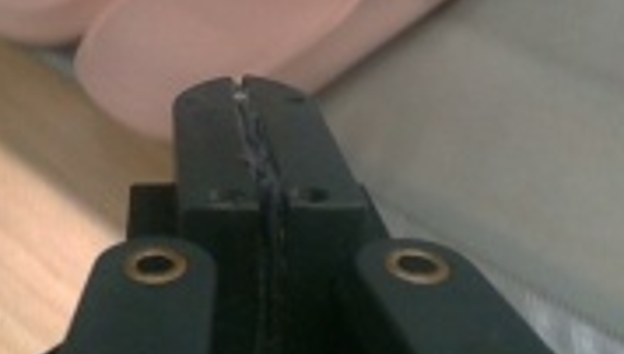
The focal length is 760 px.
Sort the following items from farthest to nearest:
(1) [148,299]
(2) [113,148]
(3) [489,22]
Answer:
(3) [489,22] > (2) [113,148] > (1) [148,299]

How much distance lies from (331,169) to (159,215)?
0.82 inches

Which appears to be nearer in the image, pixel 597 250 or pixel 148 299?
pixel 148 299

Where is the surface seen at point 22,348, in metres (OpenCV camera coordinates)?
(-0.101, 0.060, 0.259)

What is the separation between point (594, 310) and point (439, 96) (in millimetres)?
100

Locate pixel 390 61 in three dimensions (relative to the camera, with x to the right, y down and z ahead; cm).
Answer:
(3.3, -5.0, 33.6)

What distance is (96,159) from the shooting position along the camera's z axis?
1.000 feet

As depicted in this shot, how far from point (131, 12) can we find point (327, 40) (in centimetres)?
8.1

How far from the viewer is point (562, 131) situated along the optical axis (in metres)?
0.318

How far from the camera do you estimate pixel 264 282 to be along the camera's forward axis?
3.26 inches

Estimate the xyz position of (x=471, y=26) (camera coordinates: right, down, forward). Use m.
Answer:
(0.069, -0.067, 0.349)

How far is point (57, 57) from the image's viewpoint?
32.9cm

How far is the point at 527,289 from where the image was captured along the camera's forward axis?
279 millimetres

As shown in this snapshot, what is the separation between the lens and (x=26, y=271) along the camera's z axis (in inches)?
10.84

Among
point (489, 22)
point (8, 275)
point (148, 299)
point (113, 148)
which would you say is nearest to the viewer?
point (148, 299)

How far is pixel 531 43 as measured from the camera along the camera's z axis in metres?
0.344

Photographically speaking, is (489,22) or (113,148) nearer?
(113,148)

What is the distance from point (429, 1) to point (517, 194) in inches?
3.70

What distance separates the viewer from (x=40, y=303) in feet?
0.882

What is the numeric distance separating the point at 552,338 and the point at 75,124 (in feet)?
0.642

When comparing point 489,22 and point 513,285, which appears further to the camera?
point 489,22

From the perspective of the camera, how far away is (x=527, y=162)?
0.309 m

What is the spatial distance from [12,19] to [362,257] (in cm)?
27.8
